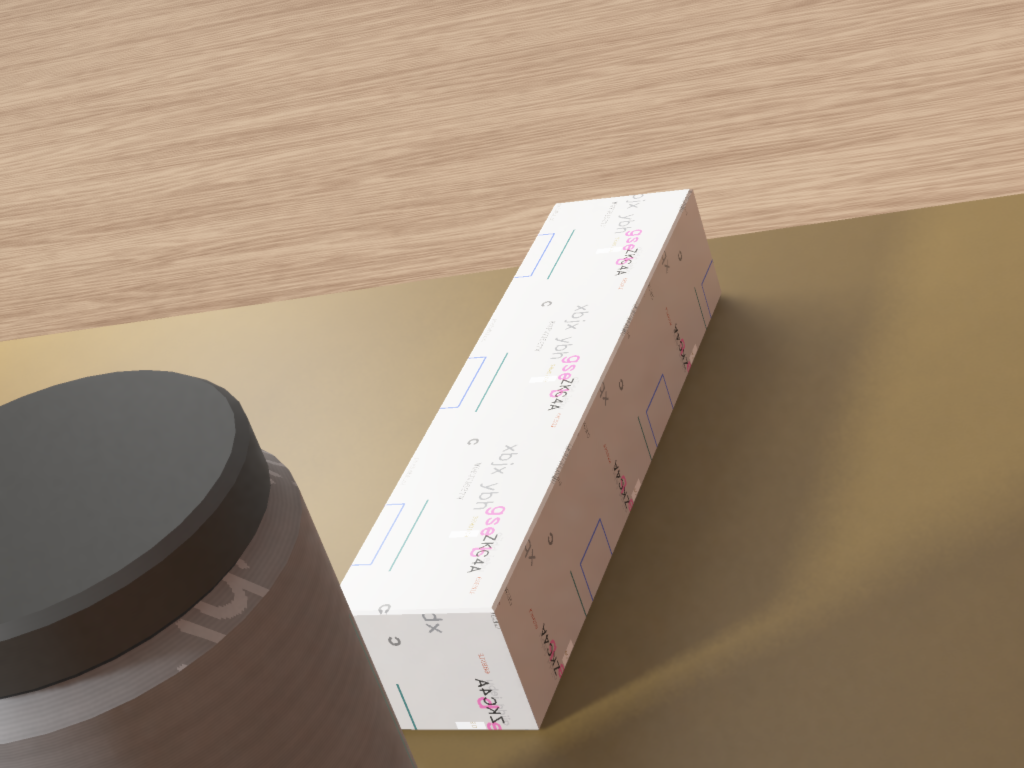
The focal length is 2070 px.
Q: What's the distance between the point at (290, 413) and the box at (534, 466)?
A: Roughly 16.3 centimetres.
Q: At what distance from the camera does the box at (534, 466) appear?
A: I'd say 53.6 centimetres.
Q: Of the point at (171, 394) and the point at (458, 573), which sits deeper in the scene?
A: It would be the point at (458, 573).
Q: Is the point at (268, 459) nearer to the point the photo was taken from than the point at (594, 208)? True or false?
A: True.
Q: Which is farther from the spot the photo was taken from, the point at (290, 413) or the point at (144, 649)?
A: Looks like the point at (290, 413).
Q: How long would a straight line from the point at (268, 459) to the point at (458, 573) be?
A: Roughly 11.8 centimetres in a straight line.
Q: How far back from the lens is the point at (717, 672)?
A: The point at (717, 672) sits about 50.9 centimetres away.
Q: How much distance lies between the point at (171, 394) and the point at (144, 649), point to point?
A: I get 5.9 centimetres.
